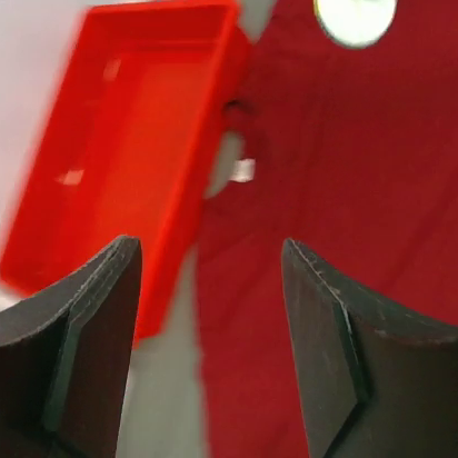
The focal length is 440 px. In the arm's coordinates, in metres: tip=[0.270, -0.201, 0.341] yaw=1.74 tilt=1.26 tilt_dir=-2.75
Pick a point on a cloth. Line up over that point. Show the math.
Cloth: pixel (415, 155)
Spot straight below the gripper: (406, 300)
Error right in the picture ≈ 0.025 m
Error up in the picture ≈ 0.142 m
Picture right, in the arm's axes = (cos(yaw), sin(yaw)) = (cos(1.74), sin(1.74)) = (-0.168, 0.986)
Picture up, in the arm's axes = (-sin(yaw), cos(yaw)) = (-0.986, -0.168)
Move = error right × picture right + error up × picture up = 0.025 × (-0.168, 0.986) + 0.142 × (-0.986, -0.168) = (-0.144, 0.001) m
Target = tip + move = (0.270, -0.201) + (-0.144, 0.001) = (0.126, -0.200) m
Distance to move = √((-0.144)² + 0.001²) = 0.144 m
Lined up before the move (within 0.02 m)? 0.144 ≥ 0.02, so no
